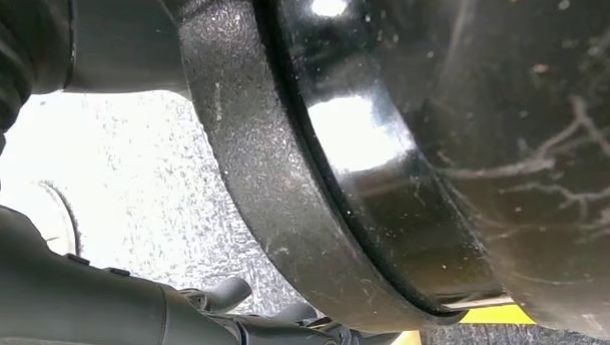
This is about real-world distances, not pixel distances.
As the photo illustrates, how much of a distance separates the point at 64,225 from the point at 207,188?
532mm

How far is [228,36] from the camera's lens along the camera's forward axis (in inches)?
3.96

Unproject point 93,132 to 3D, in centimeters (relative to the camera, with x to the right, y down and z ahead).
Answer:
(-53.5, -10.0, 108.6)

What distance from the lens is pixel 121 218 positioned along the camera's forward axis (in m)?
1.062

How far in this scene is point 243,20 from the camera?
0.098 meters

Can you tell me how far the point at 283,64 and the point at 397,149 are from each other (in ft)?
0.103

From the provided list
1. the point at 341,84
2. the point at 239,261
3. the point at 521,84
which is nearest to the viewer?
the point at 521,84

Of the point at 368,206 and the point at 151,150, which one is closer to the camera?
the point at 368,206

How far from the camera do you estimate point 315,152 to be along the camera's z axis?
3.93 inches

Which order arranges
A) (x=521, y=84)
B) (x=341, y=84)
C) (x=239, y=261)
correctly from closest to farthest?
(x=521, y=84) → (x=341, y=84) → (x=239, y=261)

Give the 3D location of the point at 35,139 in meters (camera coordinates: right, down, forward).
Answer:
(-0.763, -0.092, 1.206)

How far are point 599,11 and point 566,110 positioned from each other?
0.011m

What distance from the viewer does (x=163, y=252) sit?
3.278ft

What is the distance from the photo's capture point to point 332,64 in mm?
94

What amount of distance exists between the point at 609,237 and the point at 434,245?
0.136 ft

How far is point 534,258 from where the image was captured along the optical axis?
72mm

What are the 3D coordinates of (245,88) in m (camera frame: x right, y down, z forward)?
(-0.013, -0.019, 0.099)

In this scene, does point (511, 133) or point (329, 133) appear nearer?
point (511, 133)

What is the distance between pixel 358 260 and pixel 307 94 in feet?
0.135

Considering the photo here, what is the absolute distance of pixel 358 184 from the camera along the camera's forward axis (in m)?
0.099

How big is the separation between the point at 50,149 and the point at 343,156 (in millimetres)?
1294

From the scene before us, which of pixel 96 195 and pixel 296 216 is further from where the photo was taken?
pixel 96 195

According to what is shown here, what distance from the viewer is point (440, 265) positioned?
10.6 centimetres
